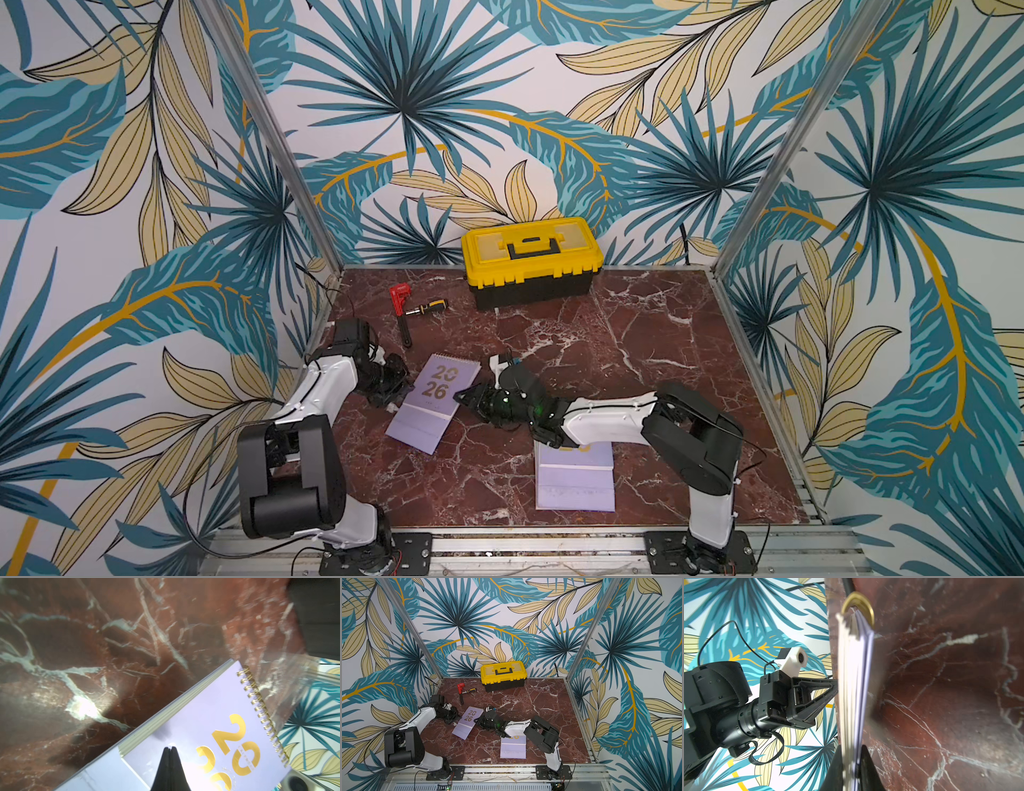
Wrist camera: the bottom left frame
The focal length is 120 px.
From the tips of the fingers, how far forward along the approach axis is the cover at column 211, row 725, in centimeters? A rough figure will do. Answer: 2 centimeters
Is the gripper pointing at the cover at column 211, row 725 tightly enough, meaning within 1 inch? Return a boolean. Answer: false
